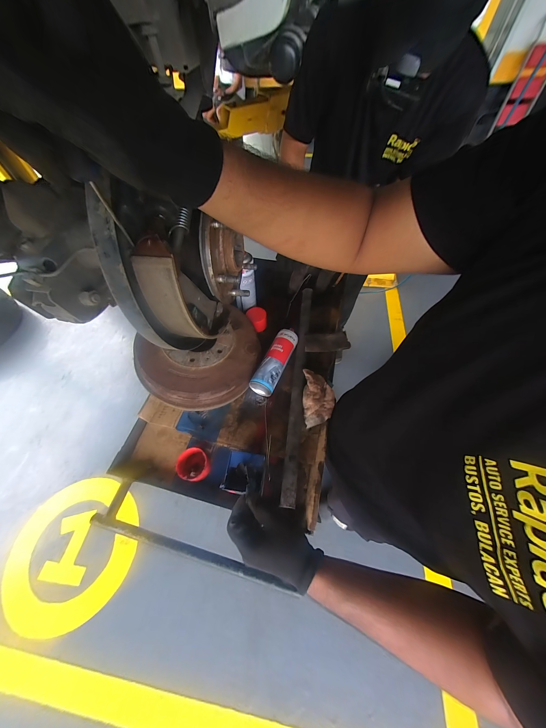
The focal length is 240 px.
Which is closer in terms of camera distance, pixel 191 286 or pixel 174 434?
pixel 191 286

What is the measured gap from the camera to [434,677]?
0.255m

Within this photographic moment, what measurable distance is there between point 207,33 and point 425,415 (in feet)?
3.368

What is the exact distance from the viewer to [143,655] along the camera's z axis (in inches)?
40.87

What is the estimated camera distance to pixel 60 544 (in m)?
1.309

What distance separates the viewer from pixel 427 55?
0.460 metres

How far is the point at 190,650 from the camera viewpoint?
38.09 inches

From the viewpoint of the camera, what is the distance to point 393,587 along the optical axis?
0.309 metres

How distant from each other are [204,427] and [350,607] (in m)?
0.431

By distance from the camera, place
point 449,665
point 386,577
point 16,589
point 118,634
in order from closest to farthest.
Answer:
1. point 449,665
2. point 386,577
3. point 118,634
4. point 16,589

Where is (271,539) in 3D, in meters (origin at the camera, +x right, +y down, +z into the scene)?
(-0.002, 0.256, 0.346)

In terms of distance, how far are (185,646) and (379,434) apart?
4.480 ft

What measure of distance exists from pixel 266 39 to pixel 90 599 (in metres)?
2.194

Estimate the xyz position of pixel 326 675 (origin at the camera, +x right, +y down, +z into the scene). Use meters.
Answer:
(0.214, 1.257, 0.958)

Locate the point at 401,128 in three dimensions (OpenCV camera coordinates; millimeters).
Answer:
(347, -636, 642)

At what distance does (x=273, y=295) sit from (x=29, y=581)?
1910 mm

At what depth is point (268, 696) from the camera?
34.56 inches

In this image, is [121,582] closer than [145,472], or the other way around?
[145,472]

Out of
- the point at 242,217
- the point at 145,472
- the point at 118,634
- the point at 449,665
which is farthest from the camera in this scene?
the point at 118,634

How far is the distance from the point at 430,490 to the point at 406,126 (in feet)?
2.901

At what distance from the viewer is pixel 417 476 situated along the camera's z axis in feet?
0.783

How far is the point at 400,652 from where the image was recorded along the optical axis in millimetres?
270

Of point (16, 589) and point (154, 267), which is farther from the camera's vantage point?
point (16, 589)
